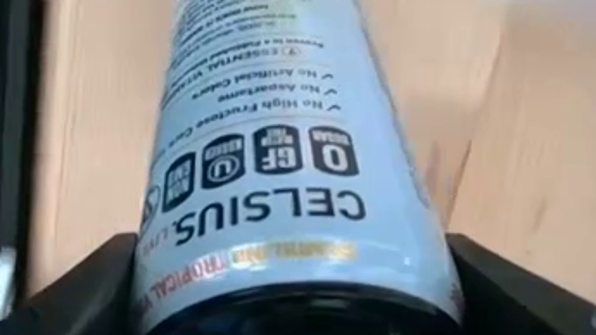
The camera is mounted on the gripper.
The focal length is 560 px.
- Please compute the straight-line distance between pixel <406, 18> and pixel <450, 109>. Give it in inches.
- 1.8 inches
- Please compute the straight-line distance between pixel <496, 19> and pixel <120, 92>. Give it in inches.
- 6.4 inches
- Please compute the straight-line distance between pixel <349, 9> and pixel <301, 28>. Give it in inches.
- 0.9 inches
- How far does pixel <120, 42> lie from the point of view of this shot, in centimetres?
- 22.2 centimetres
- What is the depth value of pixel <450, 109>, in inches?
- 10.1 inches
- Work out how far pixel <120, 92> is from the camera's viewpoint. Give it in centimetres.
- 22.8 centimetres
